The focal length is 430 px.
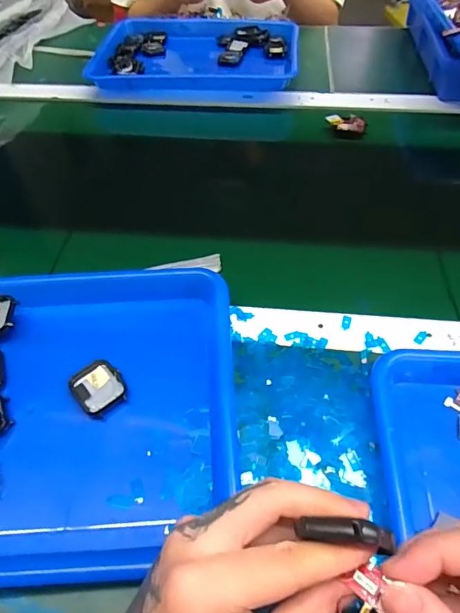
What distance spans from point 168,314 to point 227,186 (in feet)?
2.788

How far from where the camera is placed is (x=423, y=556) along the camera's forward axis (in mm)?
182

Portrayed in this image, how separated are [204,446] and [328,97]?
564 mm

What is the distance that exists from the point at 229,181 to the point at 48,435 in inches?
37.36

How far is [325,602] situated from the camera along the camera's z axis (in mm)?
193

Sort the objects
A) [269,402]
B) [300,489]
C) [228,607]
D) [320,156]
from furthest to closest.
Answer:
1. [320,156]
2. [269,402]
3. [300,489]
4. [228,607]

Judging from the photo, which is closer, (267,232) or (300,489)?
(300,489)

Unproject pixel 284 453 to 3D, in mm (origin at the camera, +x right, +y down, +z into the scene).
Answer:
(42, 113, 333)

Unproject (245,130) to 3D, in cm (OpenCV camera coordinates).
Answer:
(2.7, -30.1, 74.1)

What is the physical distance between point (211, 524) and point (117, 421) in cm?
17.6

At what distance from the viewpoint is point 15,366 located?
1.248ft

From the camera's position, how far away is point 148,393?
364 millimetres

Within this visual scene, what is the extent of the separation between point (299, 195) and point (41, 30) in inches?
26.83

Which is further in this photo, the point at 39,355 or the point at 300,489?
the point at 39,355

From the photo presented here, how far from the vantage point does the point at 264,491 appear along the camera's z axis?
0.202m

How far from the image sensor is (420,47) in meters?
0.728

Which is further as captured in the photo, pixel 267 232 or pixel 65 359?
pixel 267 232

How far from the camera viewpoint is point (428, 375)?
0.357 metres

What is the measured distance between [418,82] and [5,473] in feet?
2.824

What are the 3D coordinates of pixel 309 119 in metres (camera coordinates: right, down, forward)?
(0.127, -0.301, 0.696)

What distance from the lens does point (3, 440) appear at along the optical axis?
34.2 centimetres

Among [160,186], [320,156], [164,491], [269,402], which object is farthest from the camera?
[160,186]

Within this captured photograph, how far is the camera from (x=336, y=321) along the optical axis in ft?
1.338
